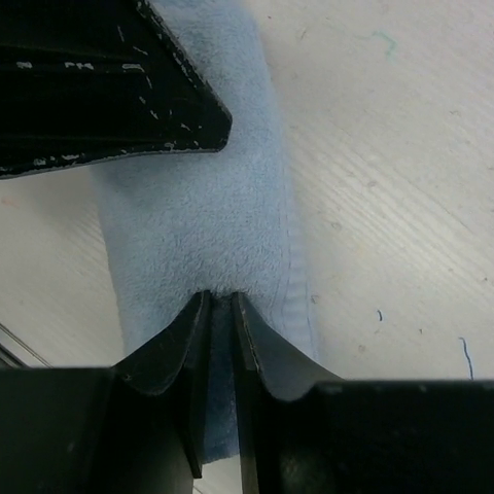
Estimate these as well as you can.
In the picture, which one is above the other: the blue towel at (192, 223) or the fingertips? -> The blue towel at (192, 223)
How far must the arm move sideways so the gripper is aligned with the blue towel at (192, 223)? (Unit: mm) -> Left by 9 millimeters
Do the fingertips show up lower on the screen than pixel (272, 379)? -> No
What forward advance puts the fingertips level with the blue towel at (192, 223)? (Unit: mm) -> 19 millimeters
